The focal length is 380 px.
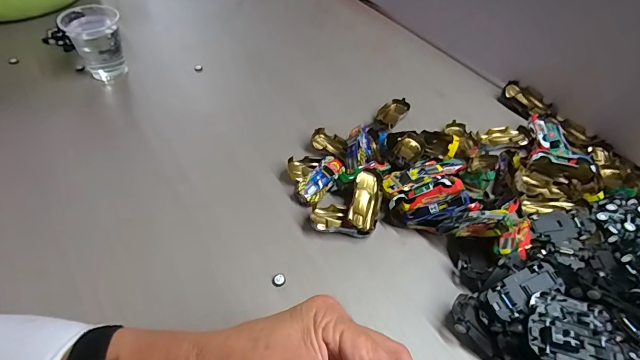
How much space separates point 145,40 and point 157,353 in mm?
502

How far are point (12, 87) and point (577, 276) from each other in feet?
2.216

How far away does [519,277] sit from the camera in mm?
306

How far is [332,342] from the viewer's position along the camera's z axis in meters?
0.201

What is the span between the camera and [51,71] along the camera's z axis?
50.9 cm

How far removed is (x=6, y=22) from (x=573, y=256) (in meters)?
0.782

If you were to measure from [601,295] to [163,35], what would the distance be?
0.629 meters

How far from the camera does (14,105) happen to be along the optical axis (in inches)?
18.73

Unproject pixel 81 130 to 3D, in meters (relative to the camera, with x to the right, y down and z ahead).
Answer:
(-0.289, -0.060, 0.457)

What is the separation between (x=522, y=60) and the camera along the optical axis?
1117 mm

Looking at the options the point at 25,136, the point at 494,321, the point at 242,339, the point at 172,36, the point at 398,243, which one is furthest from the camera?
the point at 172,36

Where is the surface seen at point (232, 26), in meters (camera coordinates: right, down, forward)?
(-0.138, -0.241, 0.597)

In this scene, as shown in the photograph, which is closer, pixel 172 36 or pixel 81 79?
pixel 81 79

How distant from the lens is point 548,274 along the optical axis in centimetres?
30.7

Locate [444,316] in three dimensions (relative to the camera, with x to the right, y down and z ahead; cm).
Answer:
(10.6, 11.6, 32.2)

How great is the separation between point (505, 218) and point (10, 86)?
0.609m

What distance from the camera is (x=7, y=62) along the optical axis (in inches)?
20.27

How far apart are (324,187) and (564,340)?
230 mm

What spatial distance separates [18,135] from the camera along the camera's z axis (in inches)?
17.62

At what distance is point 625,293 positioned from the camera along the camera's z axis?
299 mm

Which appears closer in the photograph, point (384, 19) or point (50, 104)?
point (50, 104)

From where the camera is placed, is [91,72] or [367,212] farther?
[91,72]

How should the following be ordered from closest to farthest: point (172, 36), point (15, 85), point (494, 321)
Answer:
point (494, 321) < point (15, 85) < point (172, 36)
